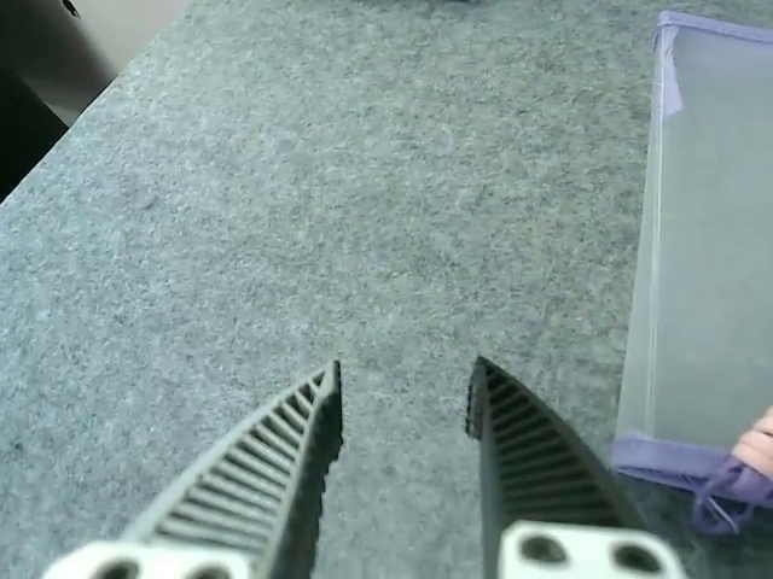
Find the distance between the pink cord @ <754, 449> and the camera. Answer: 16.8 cm from the camera.
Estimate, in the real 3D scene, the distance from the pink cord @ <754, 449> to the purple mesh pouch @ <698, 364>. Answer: 5.4 cm or so.
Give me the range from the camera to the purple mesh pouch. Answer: Close to 21.7 cm.
